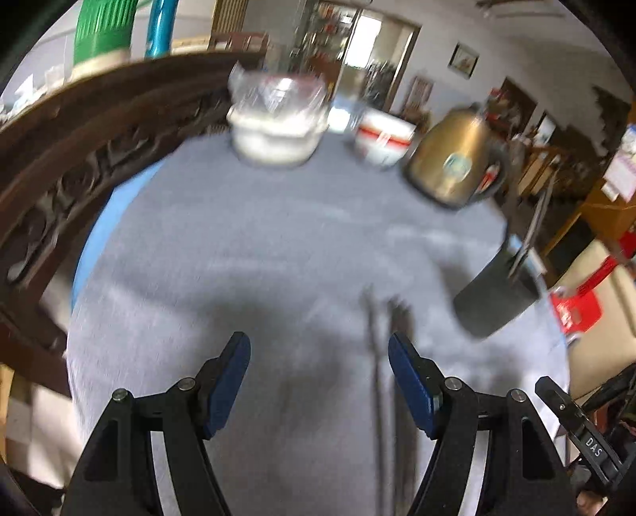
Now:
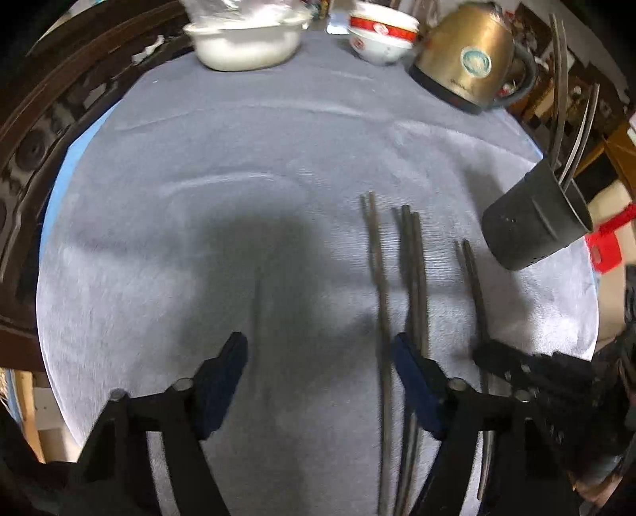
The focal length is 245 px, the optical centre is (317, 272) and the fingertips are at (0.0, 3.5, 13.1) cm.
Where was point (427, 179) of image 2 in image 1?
[411, 276]
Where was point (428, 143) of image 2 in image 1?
[413, 245]
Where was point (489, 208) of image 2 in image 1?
[458, 294]
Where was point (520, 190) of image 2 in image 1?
[480, 279]
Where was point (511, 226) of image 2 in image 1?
[476, 305]
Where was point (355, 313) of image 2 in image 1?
[355, 367]
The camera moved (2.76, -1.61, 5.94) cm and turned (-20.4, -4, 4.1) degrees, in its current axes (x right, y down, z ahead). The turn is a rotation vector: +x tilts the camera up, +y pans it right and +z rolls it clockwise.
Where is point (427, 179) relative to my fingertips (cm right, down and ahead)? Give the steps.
Same point in image 1: (411, 276)
Lens distortion: too large to triangulate
Estimated depth ≈ 19.5 cm
Right of the camera ≈ 10.0 cm
Down from the camera ≈ -8.4 cm
From the fingertips = (right, down, depth) - fingertips = (10.0, -8.4, 19.5) - (0.0, 3.5, 13.1) = (10.0, -11.9, 6.4) cm
Between the fingers? no
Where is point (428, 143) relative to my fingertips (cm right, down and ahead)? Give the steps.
Same point in image 1: (413, 245)
Lens distortion: too large to triangulate
Estimated depth ≈ 21.6 cm
Right of the camera ≈ 11.9 cm
Down from the camera ≈ -13.7 cm
From the fingertips = (right, down, depth) - fingertips = (11.9, -13.7, 21.6) - (0.0, 3.5, 13.1) = (11.9, -17.2, 8.5) cm
Between the fingers? no
